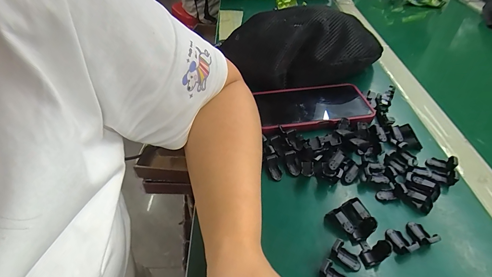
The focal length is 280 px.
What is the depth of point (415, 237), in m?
0.25
